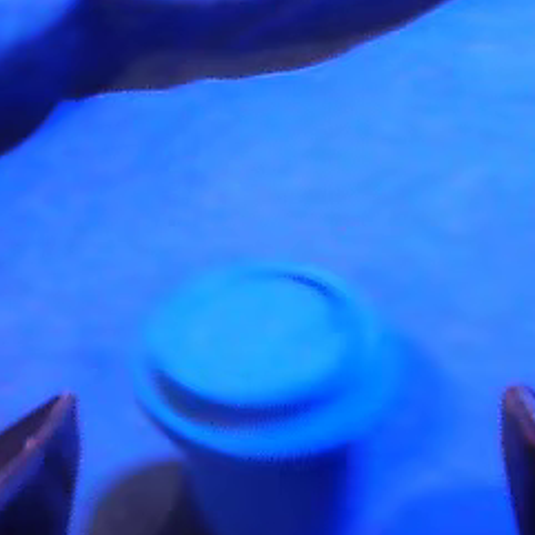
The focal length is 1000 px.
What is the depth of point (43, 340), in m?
0.19
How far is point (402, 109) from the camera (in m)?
0.27
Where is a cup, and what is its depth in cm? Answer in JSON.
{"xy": [267, 362], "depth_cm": 13.5}
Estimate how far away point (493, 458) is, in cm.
16.9
